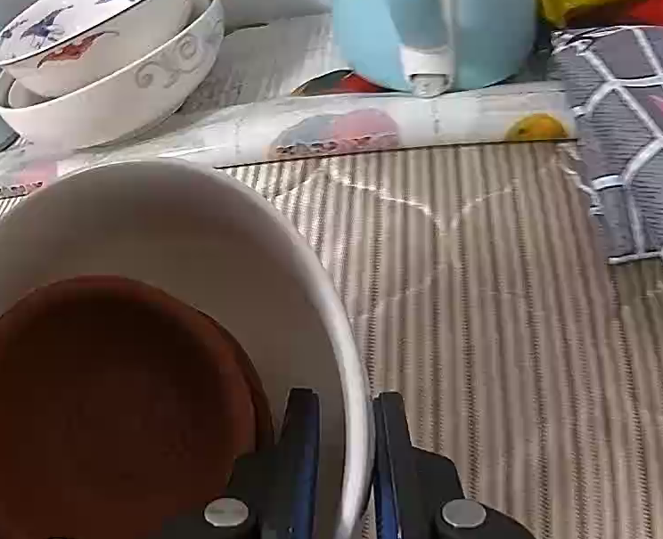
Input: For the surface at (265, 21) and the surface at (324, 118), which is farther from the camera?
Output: surface at (265, 21)
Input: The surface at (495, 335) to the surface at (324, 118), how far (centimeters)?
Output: 16.5
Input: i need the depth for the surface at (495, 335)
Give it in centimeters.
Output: 25.8
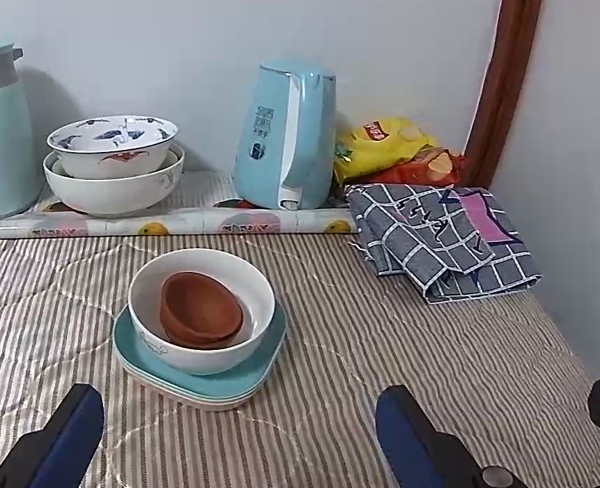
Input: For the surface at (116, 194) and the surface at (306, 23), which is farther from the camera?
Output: surface at (306, 23)
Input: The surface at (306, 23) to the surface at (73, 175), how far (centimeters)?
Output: 42.5
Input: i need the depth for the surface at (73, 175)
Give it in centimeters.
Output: 49.1
